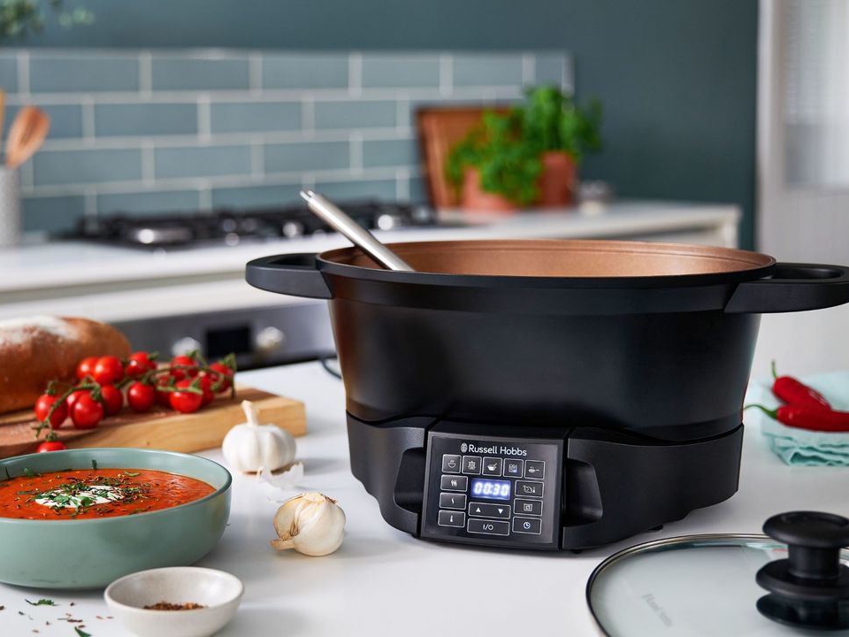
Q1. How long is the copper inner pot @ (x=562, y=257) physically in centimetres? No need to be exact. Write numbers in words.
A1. Thirty-three centimetres.

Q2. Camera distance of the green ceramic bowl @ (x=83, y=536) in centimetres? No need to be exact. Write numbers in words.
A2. One hundred seven centimetres.

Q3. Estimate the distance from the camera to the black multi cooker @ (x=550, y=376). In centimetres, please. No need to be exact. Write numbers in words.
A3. One hundred fourteen centimetres.

